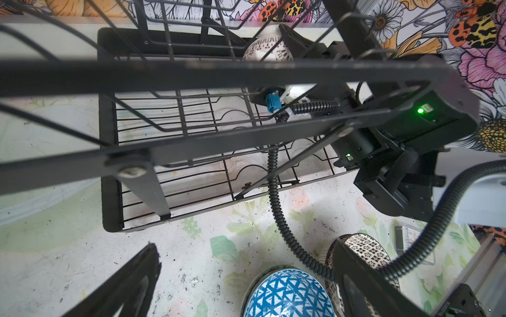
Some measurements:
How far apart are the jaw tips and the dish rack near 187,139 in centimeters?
6.8
